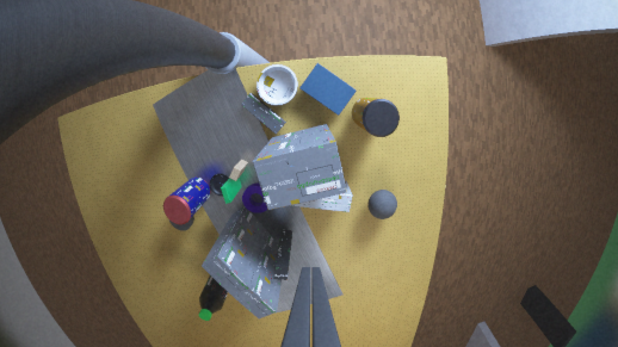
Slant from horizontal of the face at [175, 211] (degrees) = 0
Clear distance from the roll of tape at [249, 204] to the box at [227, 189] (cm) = 1
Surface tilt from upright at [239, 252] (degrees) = 0
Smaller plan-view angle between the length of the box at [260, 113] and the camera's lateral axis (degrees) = 42
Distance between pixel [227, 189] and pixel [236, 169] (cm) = 4
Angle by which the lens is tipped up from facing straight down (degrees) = 18
